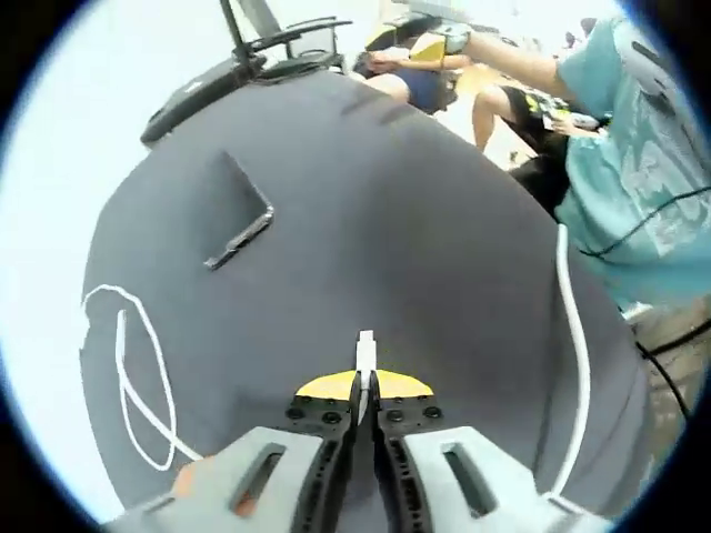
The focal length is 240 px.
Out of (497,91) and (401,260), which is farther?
(497,91)

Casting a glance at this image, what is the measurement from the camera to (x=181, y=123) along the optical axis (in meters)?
0.41

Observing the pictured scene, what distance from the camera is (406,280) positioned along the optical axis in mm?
146

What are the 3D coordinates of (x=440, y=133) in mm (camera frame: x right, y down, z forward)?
(85, -140, 209)

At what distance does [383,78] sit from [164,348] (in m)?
1.06

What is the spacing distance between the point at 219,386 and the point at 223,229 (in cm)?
13.5

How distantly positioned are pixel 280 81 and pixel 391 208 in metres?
0.45

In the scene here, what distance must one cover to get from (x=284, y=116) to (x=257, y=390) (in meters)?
0.33

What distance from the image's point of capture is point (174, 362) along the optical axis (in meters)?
0.14

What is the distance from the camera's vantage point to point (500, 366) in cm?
11.2

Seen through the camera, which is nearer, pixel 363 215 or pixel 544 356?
pixel 544 356

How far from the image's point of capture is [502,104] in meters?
0.64

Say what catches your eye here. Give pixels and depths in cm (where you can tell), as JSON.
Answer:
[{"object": "cable", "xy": [123, 380]}, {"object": "dark table", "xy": [422, 244], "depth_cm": 15.5}, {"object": "phone", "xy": [239, 228], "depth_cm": 18.4}]

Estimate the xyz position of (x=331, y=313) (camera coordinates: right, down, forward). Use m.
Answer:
(-0.017, 0.029, 0.143)

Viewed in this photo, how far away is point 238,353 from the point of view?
138 millimetres

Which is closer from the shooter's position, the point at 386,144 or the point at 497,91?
the point at 386,144

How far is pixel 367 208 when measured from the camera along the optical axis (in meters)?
0.17

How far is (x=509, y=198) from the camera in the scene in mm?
163
